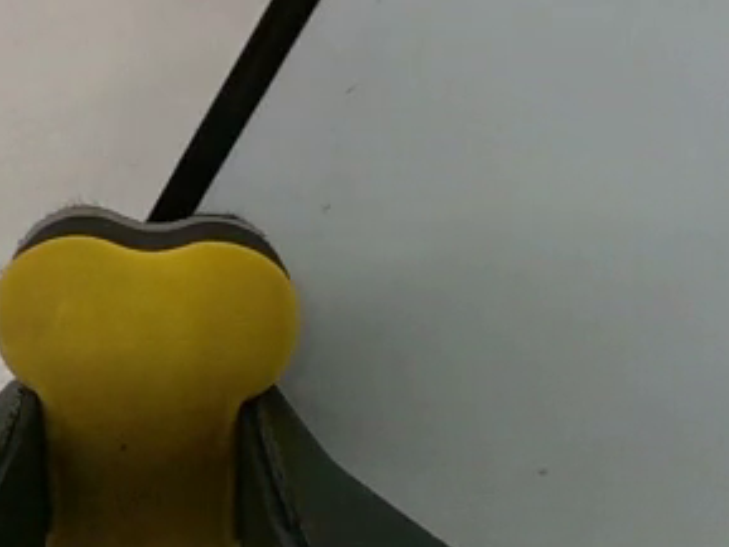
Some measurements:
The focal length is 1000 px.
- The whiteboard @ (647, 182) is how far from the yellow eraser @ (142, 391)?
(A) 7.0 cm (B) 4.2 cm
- (A)
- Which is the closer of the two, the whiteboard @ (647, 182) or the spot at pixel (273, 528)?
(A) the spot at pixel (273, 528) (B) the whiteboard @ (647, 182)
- (A)
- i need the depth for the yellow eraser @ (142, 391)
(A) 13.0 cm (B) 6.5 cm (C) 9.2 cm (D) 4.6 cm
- (A)
